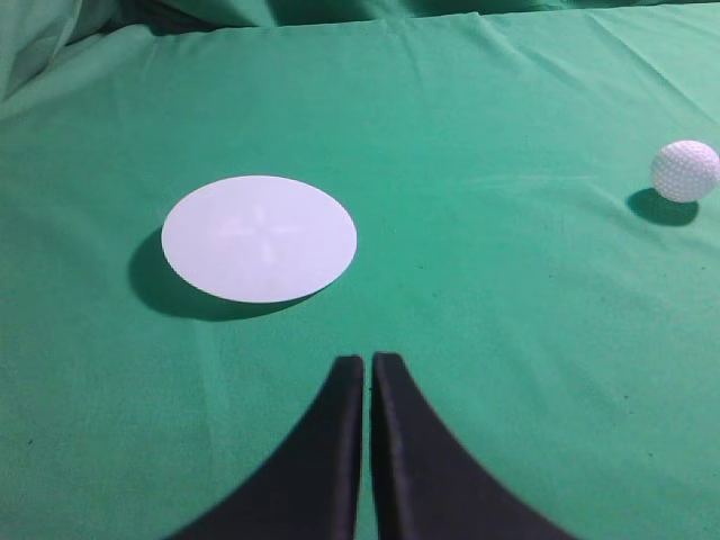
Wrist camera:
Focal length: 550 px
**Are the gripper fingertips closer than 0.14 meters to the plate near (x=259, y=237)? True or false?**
False.

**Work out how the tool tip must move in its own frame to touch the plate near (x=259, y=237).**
0.067 meters left, 0.044 meters down and 0.226 meters forward.

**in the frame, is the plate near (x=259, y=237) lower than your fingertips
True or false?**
False.

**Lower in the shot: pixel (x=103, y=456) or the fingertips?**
Pixel (x=103, y=456).

